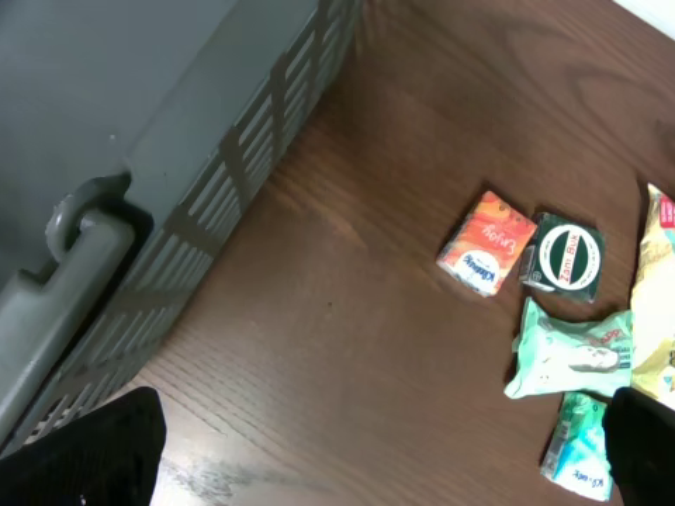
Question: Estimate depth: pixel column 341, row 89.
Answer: 40.3 centimeters

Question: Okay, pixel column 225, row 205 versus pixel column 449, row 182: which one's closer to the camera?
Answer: Pixel column 225, row 205

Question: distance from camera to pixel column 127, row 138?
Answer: 35.2 centimeters

